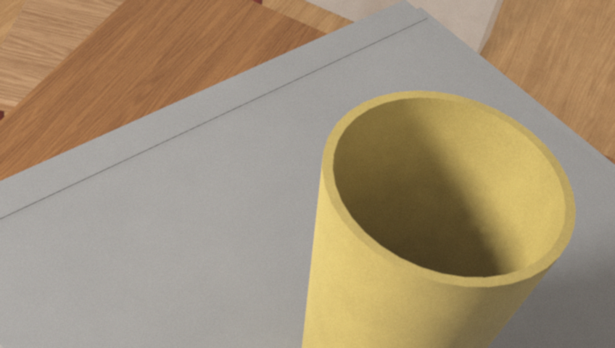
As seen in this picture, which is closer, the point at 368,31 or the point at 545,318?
the point at 545,318

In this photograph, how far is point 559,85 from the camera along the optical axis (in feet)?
9.13

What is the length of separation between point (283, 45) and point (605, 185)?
3.214 feet

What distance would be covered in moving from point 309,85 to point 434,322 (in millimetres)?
197

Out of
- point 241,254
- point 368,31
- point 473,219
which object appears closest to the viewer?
point 473,219

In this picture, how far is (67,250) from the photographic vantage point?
384mm

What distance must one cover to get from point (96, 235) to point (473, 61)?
20.2 centimetres

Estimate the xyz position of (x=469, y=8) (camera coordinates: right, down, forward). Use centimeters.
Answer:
(40.3, -41.2, 262.9)

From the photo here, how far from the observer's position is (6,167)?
118.4 cm

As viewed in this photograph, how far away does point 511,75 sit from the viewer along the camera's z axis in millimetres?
2778

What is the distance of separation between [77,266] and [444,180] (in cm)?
13.7

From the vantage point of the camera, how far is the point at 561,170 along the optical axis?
30.6 centimetres

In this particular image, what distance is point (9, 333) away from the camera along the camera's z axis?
357mm

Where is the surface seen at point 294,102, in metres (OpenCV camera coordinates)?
(-0.005, -0.031, 0.456)

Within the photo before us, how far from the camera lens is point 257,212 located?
16.19 inches

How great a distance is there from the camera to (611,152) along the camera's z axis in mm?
2643

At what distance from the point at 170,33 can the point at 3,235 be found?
102.2cm

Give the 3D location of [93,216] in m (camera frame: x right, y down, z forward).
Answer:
(-0.080, 0.016, 0.396)

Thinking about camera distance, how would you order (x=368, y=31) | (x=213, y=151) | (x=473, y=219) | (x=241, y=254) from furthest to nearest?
(x=368, y=31)
(x=213, y=151)
(x=241, y=254)
(x=473, y=219)

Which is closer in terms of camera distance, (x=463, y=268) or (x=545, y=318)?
(x=463, y=268)

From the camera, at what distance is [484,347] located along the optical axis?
314 millimetres

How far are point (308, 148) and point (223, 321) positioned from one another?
0.311ft

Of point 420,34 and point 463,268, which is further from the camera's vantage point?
point 420,34
